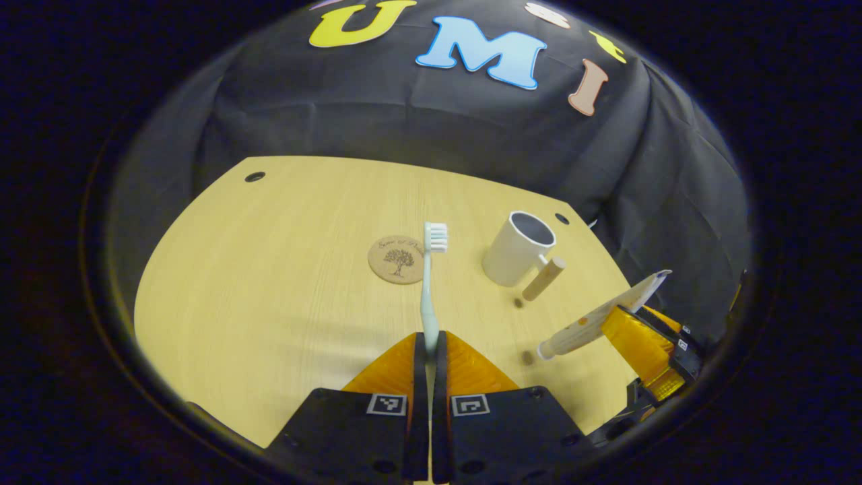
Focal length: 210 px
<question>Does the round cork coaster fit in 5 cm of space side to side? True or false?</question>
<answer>false</answer>
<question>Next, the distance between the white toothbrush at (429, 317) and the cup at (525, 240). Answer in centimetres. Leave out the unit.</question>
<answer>20.3</answer>
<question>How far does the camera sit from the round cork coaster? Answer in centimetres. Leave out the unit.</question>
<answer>35.7</answer>
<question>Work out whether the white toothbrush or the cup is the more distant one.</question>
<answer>cup</answer>
